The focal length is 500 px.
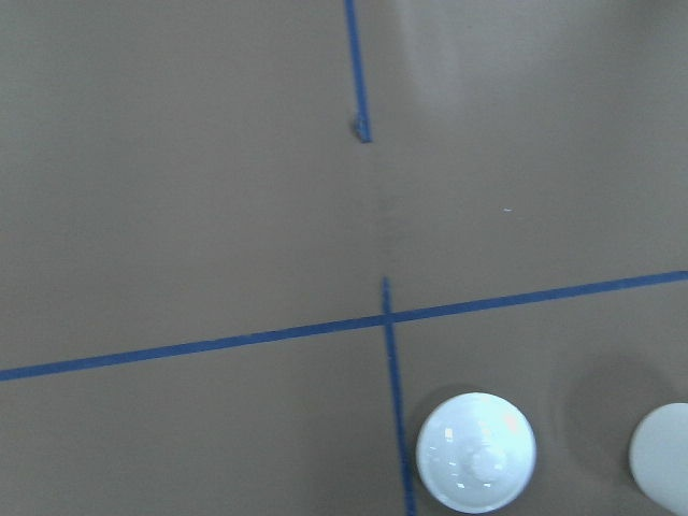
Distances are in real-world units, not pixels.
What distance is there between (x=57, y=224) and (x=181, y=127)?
0.142 metres

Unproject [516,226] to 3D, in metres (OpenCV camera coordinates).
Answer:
(0.160, -0.032, 0.465)

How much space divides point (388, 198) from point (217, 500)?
1.009ft

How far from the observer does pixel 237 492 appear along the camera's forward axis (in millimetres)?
437

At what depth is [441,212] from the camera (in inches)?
18.20

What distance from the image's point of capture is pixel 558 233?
0.466 m

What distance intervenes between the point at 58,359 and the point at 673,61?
63.7 cm

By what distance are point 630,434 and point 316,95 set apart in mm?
423

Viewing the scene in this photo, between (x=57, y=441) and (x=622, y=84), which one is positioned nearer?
(x=57, y=441)

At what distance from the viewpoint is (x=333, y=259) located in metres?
0.456

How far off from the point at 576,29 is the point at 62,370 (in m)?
0.572

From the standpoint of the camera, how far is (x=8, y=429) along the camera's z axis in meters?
0.437

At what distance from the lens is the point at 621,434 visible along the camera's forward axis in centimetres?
45.4

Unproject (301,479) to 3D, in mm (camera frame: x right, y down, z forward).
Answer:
(-38, 193, 440)

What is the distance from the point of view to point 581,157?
0.469 metres

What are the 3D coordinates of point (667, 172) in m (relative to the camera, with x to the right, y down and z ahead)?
(0.306, -0.084, 0.472)

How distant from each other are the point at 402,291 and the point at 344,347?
0.240 feet

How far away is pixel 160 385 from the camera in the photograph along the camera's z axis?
1.454 feet

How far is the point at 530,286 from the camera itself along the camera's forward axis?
46.3 cm
